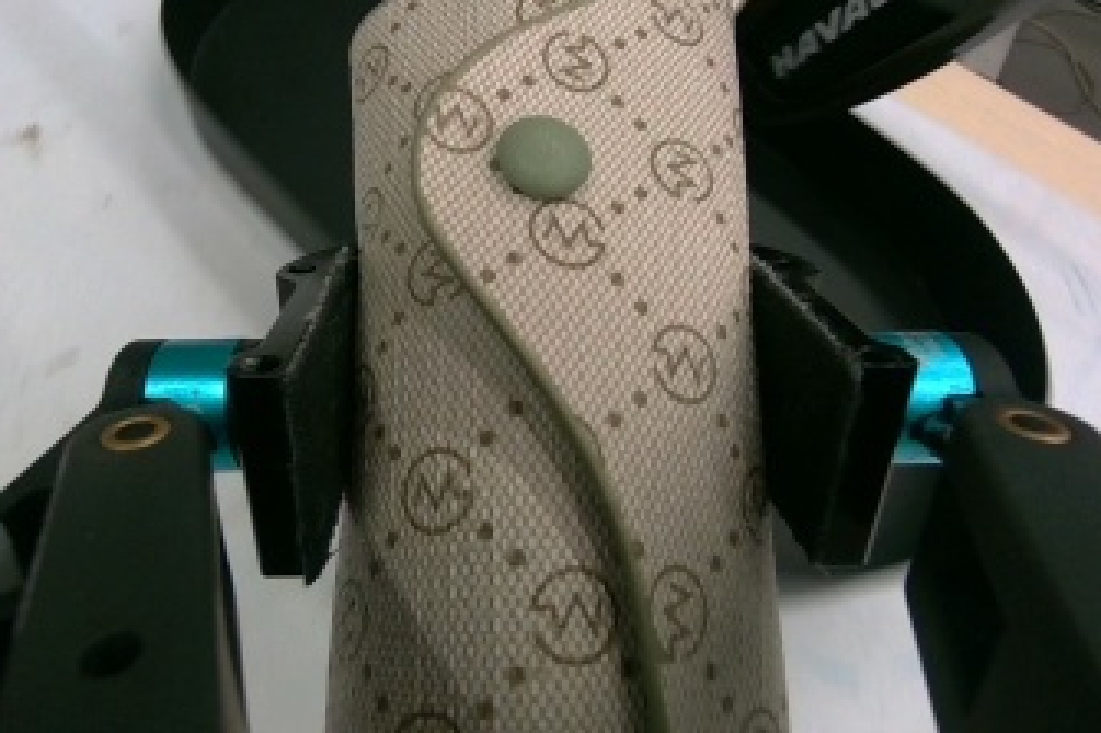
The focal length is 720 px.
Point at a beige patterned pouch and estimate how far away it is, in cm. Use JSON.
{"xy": [553, 606], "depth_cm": 7.8}
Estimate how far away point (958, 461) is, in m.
0.072
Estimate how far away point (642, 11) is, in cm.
10.0
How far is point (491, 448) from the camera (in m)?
0.083
